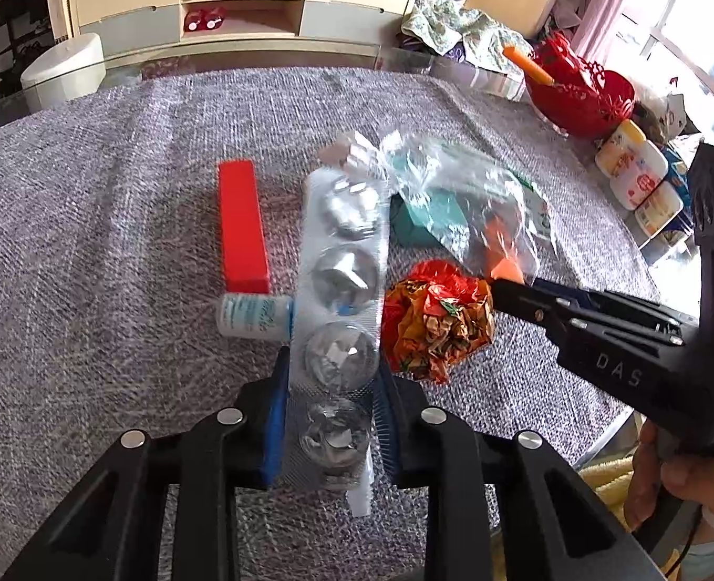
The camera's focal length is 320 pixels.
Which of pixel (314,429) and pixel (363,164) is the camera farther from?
pixel (363,164)

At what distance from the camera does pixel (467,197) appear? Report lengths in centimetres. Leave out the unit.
18.7

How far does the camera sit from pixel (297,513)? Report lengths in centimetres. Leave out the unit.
10.7

